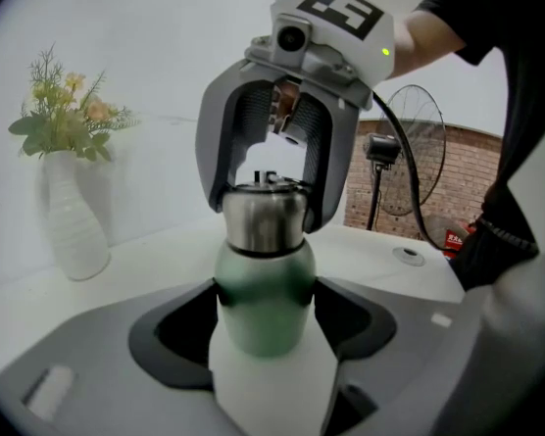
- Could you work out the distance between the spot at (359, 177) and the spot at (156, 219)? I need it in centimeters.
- My estimate is 263.0 cm.
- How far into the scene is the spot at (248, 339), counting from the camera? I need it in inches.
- 4.0 in or so.
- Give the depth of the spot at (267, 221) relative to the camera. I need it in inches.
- 3.3 in or so.
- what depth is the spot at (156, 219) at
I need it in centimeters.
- Somewhere near 31.4 cm.
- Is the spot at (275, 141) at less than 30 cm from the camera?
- Nope
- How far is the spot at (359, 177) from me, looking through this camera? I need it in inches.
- I'd say 86.4 in.
